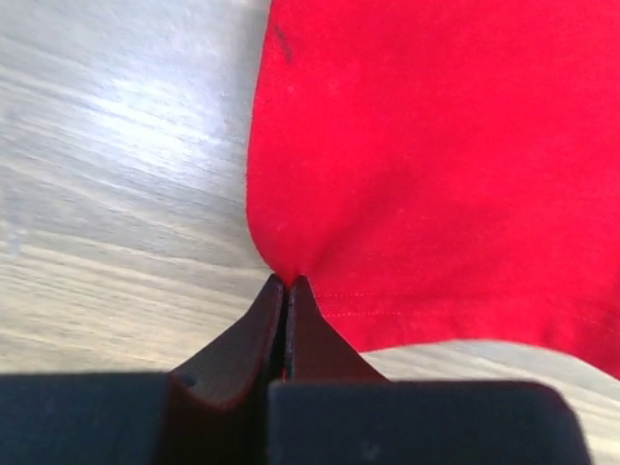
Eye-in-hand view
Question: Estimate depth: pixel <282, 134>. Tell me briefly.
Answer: That's 0.157 m.

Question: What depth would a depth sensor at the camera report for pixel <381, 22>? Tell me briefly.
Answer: The depth is 0.144 m.

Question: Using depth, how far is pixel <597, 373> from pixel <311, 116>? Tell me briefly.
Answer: It comes to 0.155 m.

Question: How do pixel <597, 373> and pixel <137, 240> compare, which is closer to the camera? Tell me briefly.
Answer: The nearer one is pixel <137, 240>.

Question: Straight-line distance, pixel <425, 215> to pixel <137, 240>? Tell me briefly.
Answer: Just about 0.098 m.

